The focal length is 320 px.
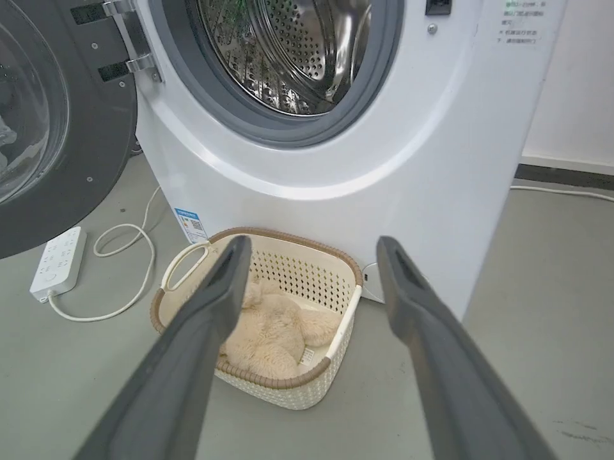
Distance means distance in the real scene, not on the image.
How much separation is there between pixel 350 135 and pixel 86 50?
368 mm

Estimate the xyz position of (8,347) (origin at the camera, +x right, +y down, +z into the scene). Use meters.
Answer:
(-0.633, 0.251, 0.637)

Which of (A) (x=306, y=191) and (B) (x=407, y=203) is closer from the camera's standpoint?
(B) (x=407, y=203)

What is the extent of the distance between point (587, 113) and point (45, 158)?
1.042m

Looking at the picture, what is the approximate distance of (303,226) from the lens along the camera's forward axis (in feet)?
1.724

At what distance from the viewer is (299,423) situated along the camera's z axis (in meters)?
0.470

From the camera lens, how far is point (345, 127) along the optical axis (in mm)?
398

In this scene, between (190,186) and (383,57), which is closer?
(383,57)

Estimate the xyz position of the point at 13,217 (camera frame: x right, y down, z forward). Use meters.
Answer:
(-0.416, -0.018, 0.429)

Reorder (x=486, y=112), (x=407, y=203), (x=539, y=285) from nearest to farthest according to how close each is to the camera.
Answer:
1. (x=486, y=112)
2. (x=407, y=203)
3. (x=539, y=285)

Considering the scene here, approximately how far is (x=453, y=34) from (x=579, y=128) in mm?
656

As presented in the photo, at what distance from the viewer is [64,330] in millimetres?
653

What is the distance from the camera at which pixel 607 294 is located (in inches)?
22.11

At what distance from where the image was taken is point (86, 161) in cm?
46.1

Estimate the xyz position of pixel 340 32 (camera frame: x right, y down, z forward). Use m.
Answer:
(0.070, -0.416, 0.653)

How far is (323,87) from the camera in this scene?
0.725 metres

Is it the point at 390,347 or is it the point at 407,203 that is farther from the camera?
the point at 390,347

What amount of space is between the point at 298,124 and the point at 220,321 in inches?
15.63

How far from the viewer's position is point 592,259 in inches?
24.57

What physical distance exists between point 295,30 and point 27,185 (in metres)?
0.574

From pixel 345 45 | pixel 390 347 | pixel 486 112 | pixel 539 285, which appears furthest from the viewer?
pixel 345 45

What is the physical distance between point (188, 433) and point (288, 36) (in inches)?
29.64

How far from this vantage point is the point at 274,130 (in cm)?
45.5
